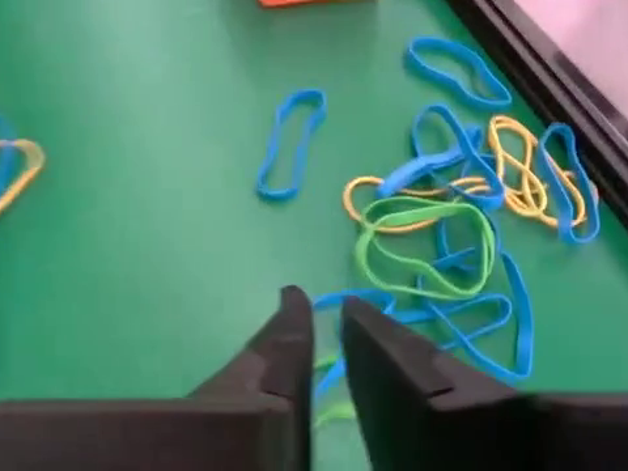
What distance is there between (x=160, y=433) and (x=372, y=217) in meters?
0.189

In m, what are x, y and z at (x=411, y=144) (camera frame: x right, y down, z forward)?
(0.056, -0.052, 0.248)

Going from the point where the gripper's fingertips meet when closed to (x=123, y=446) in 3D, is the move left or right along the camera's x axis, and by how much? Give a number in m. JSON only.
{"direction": "left", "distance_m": 0.020}

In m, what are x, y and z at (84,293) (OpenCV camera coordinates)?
(-0.102, 0.026, 0.182)

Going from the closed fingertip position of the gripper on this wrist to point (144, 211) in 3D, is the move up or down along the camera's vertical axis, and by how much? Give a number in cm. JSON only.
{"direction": "up", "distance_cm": 3.1}

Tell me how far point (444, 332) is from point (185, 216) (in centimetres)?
13.4

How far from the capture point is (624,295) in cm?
22.4

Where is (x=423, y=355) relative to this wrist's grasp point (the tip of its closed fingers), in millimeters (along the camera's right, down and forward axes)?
(14, 1, -37)

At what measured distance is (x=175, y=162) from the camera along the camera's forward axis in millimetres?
219

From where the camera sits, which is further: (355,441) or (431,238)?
(431,238)

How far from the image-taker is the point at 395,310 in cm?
19.7

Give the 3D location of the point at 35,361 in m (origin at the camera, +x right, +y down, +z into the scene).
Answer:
(-0.114, 0.052, 0.167)

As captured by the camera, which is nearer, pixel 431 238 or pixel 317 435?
pixel 317 435

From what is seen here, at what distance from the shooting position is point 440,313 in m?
0.196

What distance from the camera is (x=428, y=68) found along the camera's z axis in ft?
0.891

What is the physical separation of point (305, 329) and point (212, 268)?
0.403 feet

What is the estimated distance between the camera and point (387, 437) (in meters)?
0.075

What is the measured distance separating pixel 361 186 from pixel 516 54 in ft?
0.469

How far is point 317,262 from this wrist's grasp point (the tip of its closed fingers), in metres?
0.097

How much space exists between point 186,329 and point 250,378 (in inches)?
5.13

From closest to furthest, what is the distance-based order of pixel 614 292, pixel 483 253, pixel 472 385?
pixel 472 385 → pixel 483 253 → pixel 614 292

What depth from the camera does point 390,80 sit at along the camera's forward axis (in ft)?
0.885

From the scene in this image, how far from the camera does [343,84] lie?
26.2cm

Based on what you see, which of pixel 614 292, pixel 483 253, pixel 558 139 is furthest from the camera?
pixel 558 139

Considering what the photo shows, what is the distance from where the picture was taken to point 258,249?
0.204 m

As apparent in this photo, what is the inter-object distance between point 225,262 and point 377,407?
13.1 cm

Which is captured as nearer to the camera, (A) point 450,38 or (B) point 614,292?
(B) point 614,292
